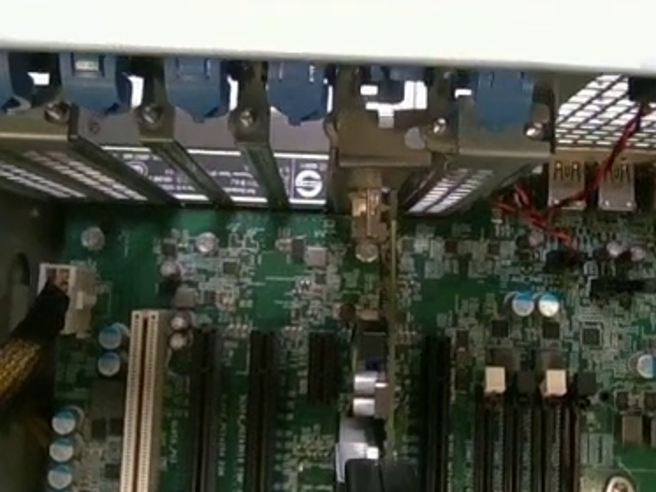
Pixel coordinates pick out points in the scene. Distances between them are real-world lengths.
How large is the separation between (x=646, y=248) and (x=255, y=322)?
0.147 meters

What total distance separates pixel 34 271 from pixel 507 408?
0.175m

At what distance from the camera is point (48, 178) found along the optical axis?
201 millimetres

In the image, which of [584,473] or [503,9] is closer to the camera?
[503,9]

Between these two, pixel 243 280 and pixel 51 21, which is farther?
pixel 243 280

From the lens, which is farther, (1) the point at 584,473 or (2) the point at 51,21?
(1) the point at 584,473

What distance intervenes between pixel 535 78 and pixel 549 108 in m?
0.015

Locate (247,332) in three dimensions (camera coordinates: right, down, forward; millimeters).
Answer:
(-29, 31, 253)

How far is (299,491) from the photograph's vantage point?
0.813 ft

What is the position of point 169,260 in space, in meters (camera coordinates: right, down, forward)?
(-0.056, 0.005, 0.247)

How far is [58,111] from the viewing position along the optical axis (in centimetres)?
14.4

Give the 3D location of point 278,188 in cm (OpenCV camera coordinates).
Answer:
(-1.5, -1.8, 21.6)

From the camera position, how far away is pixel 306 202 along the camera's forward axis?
25.1 centimetres

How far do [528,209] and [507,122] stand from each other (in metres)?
0.088

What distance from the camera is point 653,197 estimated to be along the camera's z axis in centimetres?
23.9

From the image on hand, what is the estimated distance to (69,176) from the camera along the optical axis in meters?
0.197

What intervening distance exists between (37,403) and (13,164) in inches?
4.06

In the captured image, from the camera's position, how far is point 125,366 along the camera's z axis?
248mm

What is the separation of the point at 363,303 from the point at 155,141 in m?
0.124

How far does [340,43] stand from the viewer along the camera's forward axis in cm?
10.5

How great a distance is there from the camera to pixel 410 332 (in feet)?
0.831
